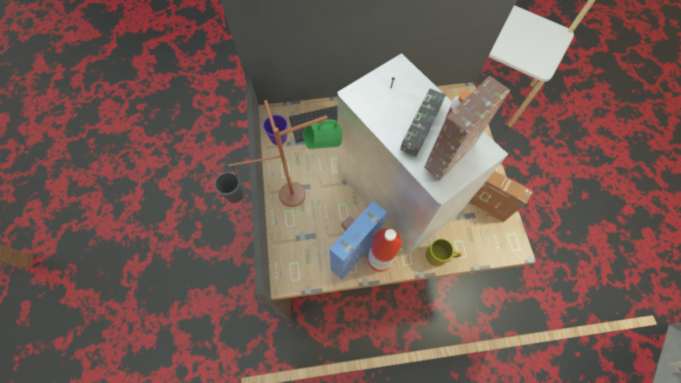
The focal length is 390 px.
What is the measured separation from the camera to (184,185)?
2.272 m

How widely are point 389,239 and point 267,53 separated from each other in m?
0.820

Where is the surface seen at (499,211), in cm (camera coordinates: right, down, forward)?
(58.9, 7.5, 143.0)

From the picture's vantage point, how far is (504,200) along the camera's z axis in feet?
4.450

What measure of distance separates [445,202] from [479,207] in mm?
570

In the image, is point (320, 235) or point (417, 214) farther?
point (320, 235)

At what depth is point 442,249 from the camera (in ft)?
4.680

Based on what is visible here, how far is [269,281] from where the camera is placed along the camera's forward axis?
4.461ft

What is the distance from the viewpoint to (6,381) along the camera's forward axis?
6.054 feet

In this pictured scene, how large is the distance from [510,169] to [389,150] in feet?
5.173

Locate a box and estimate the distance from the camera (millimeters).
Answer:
(501, 197), 1352 millimeters

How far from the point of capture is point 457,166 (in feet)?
3.353

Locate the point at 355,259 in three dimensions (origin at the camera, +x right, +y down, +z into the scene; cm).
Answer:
(5.0, 22.9, 130.3)

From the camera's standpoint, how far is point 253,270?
81.67 inches

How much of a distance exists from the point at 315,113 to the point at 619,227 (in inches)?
73.02

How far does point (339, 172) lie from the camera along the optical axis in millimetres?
1551

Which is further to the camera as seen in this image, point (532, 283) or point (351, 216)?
point (532, 283)

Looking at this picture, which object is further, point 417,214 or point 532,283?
point 532,283
